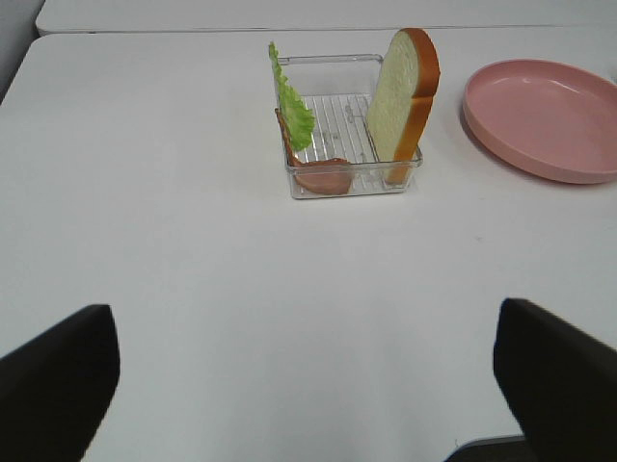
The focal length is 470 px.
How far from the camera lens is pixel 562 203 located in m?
0.492

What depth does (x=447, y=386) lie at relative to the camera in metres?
0.362

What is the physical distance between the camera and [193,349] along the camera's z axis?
14.73 inches

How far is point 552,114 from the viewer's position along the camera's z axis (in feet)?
1.902

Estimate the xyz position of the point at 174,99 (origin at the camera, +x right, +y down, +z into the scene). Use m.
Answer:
(-0.161, -0.135, 0.581)

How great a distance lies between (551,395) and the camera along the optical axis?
3.88 inches

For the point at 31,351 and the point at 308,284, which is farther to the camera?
the point at 308,284

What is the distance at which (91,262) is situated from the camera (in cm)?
42.4

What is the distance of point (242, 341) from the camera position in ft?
1.248

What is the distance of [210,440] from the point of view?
1.087 ft

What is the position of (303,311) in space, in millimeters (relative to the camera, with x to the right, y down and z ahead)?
(-3, 85, 400)

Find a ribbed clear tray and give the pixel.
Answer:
(337, 119)

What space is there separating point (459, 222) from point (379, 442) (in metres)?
0.226

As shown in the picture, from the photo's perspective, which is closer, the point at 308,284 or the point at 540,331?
the point at 540,331

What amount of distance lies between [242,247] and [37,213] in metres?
0.201

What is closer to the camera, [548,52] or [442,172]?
[442,172]

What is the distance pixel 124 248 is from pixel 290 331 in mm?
172

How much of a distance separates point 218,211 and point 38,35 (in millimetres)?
453
